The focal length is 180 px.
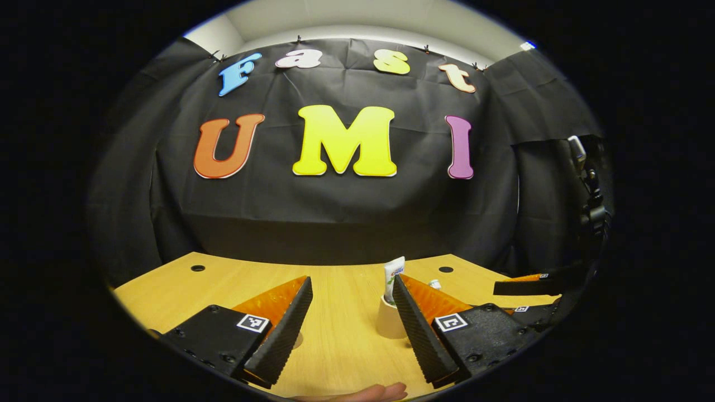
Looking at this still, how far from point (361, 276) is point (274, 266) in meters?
0.288

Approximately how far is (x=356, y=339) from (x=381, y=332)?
4.7cm

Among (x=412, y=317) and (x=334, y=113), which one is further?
(x=334, y=113)

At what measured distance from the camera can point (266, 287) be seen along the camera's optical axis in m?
0.380

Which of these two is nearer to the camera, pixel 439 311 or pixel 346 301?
pixel 439 311

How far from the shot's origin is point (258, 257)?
20.75 inches

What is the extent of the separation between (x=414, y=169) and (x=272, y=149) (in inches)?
19.61

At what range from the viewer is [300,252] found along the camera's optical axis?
1.807 ft

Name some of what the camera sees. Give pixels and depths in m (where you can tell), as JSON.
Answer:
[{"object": "toothpaste tube", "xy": [393, 272]}, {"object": "cup", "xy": [388, 325], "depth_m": 0.225}]

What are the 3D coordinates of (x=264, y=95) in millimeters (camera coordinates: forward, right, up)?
(515, -356, 493)

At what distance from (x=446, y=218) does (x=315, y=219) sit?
0.485 metres

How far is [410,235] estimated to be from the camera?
0.616 meters

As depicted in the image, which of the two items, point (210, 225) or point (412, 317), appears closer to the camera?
point (412, 317)

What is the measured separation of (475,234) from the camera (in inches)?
25.08

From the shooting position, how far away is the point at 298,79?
0.531 m

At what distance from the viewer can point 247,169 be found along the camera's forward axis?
507mm

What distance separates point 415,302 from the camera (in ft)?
0.322

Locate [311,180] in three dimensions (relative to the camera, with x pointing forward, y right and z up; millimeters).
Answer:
(551, -136, 88)
